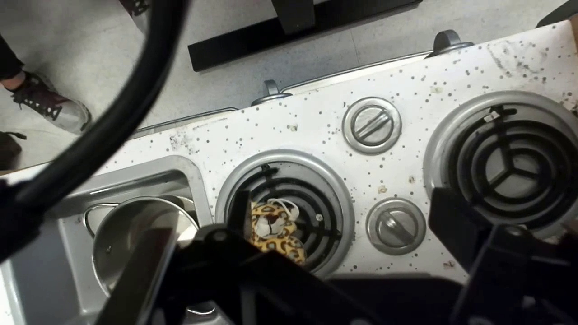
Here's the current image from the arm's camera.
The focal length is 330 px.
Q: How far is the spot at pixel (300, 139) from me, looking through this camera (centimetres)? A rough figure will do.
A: 32 cm.
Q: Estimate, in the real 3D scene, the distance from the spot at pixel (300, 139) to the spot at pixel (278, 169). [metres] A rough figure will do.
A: 0.04 m.
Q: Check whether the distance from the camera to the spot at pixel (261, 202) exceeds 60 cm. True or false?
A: False.
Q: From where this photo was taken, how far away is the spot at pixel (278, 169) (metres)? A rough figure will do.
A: 0.31 m.
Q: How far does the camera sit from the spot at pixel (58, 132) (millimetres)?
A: 995 mm.
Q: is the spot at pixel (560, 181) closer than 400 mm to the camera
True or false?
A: True.
